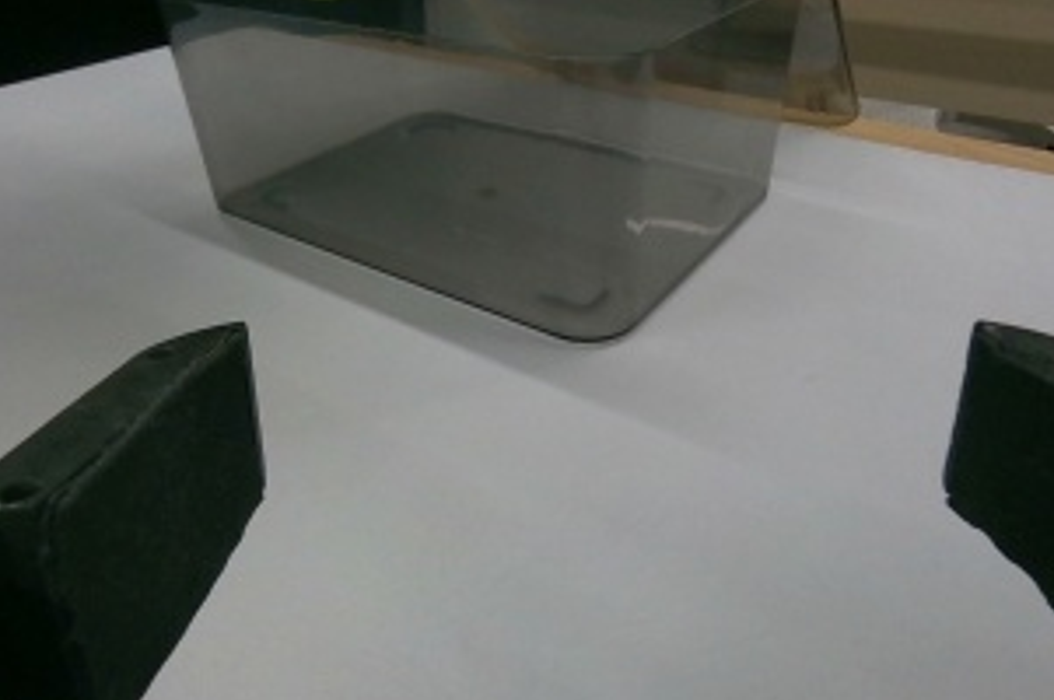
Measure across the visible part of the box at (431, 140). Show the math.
Actual size ≈ 25.0 cm
Opposite edges: (201, 140), (775, 140)
Size in the image = 775 - 201 = 574 px
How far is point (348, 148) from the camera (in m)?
0.28
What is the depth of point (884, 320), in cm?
27.0
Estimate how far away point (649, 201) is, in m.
0.24
